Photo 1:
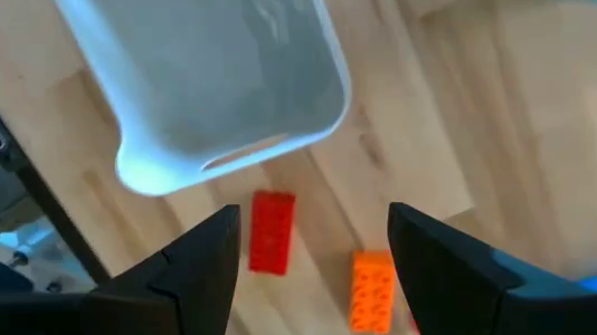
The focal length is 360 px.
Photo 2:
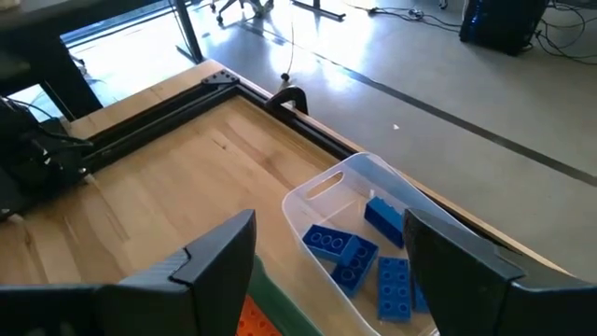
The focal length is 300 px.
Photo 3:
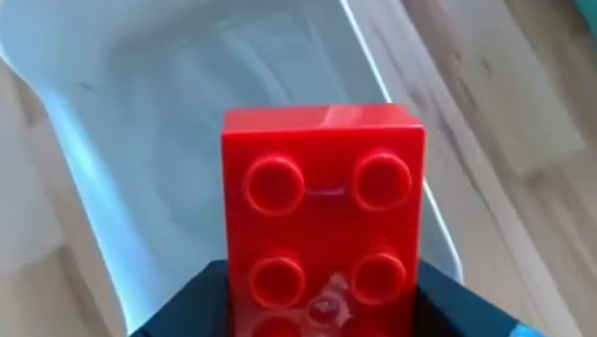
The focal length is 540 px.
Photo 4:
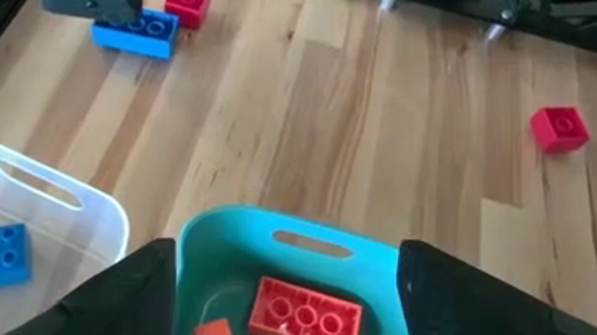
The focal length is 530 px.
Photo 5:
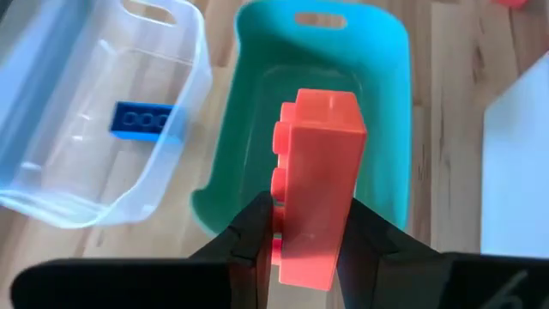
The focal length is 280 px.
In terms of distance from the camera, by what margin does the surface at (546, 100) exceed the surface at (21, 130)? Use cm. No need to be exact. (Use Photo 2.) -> by 149 cm
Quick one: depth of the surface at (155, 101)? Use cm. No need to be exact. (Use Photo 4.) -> The depth is 40 cm.
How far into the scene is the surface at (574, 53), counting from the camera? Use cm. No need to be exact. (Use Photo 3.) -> Somewhere near 28 cm.
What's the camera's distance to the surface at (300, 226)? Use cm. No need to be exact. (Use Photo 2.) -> Close to 41 cm.
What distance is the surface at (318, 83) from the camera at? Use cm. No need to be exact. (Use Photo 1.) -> Around 25 cm.
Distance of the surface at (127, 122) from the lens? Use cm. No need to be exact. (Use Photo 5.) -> Depth: 26 cm.
